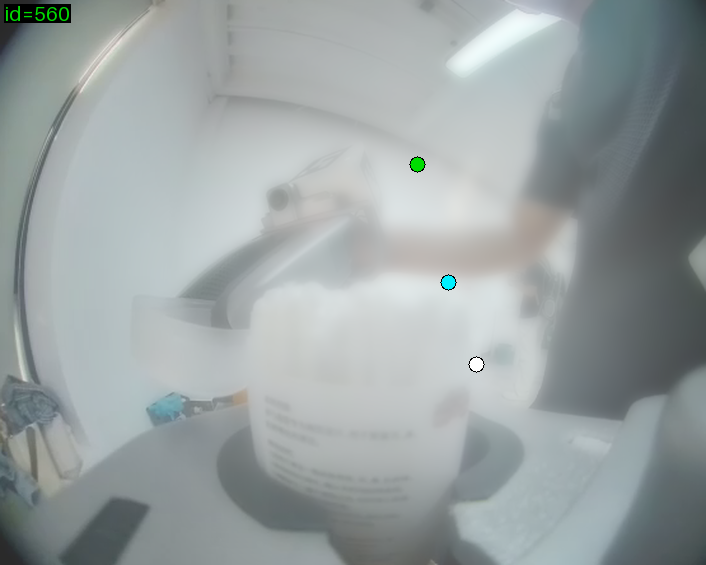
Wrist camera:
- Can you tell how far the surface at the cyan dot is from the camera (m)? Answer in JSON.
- {"estimate_m": 2.12}
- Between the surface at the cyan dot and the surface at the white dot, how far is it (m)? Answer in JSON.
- {"estimate_m": 1.11}
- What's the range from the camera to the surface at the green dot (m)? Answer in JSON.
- {"estimate_m": 1.99}
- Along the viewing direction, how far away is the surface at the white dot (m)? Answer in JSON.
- {"estimate_m": 2.00}
